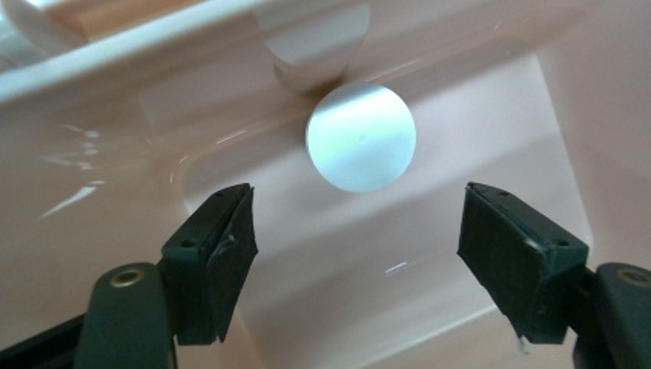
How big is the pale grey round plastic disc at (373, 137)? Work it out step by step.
True size ≈ 4.0 cm
Edge pixels: (306, 137), (415, 137)
Size in the image = 415 - 306 = 109 px
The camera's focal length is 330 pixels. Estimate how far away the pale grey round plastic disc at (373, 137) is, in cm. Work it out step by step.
Depth = focal length × true size / size in the image = 330 × 4.0 / 109 = 12.1 cm
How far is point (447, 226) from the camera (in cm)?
18.5
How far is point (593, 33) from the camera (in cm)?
15.1
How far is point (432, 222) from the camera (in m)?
0.184
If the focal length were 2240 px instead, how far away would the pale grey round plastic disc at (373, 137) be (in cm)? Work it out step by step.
Depth = focal length × true size / size in the image = 2240 × 4.0 / 109 = 82.2 cm
